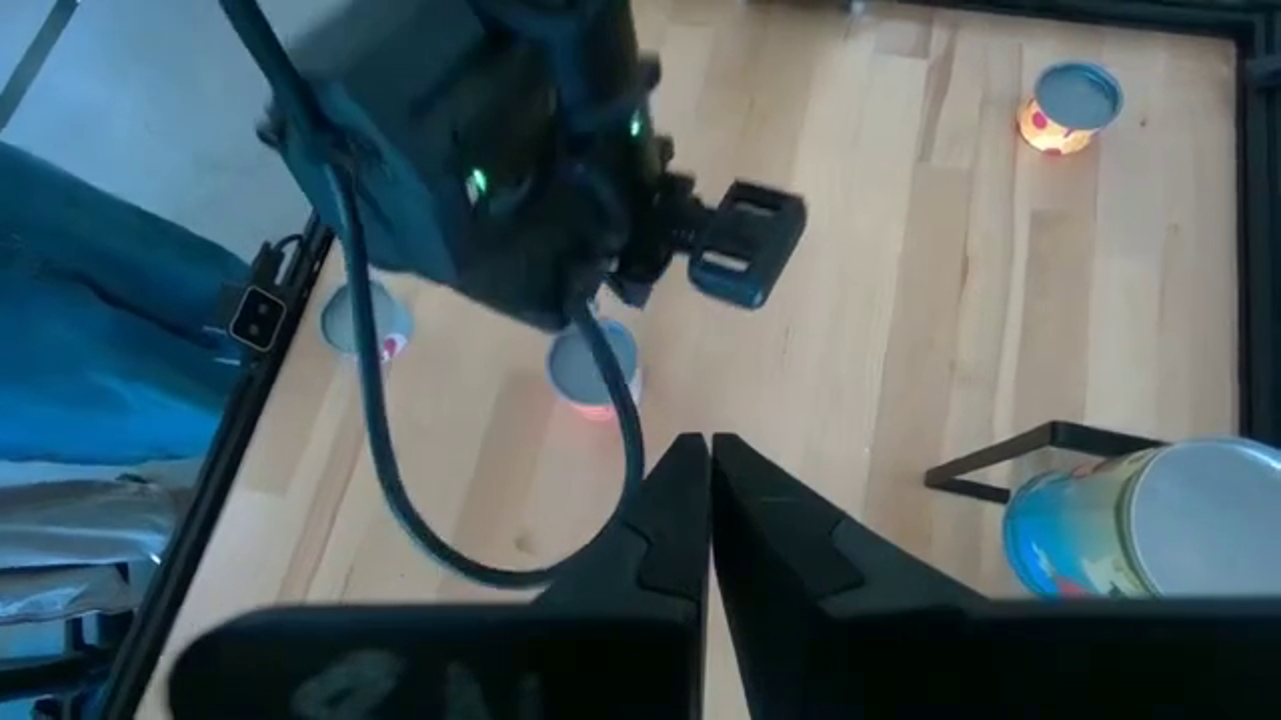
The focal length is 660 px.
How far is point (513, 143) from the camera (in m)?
0.201
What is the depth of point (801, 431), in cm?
48.0
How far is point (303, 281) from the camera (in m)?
0.555
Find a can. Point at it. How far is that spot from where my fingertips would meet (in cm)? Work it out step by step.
Where the fingertips would meet: pixel (701, 470), depth ~ 10.9 cm
Can: pixel (1073, 107), depth ~ 50.6 cm
Ahead = object depth - fingertip depth = 50.6 - 10.9 = 39.7 cm
Right of the fingertips ~ 33.0 cm
Down from the fingertips ~ -21.6 cm
Distance = sqrt(ahead**2 + right**2 + down**2) = sqrt(39.7**2 + 33.0**2 + (-21.6)**2) = 56.0 cm
